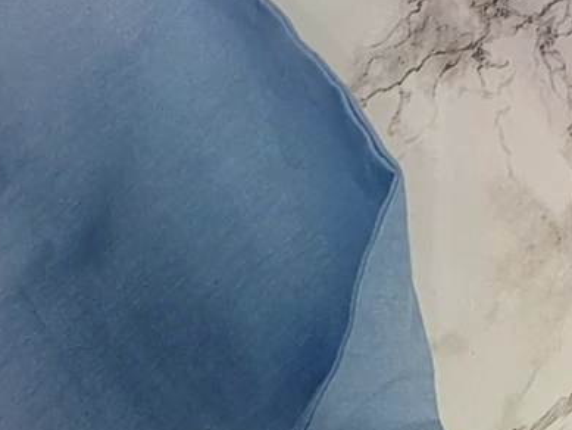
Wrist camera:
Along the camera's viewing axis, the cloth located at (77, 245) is 119 mm out.
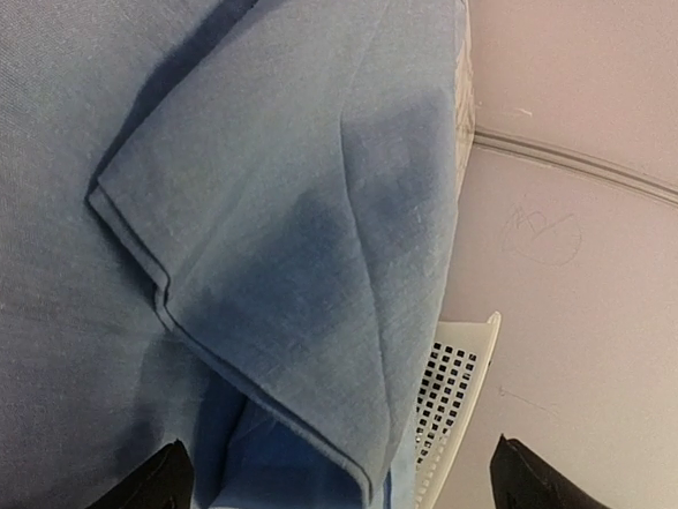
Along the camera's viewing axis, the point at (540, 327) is 624 mm out.
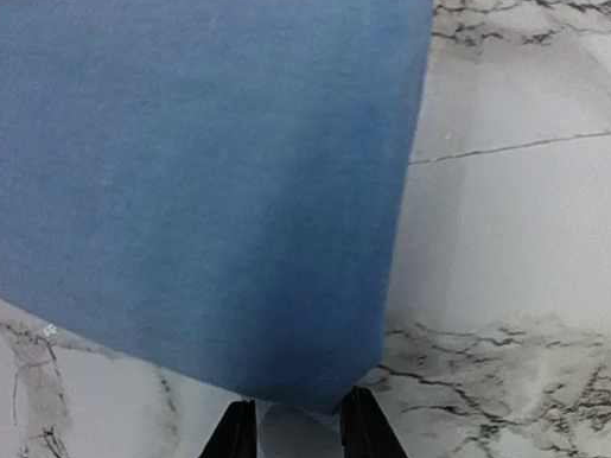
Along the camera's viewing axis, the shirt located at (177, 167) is 102 mm out.
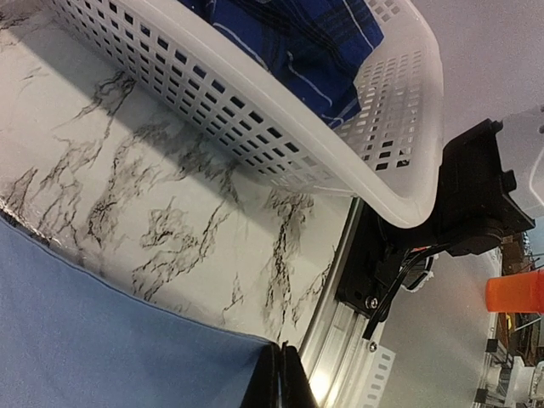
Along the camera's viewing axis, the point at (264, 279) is 192 mm out.
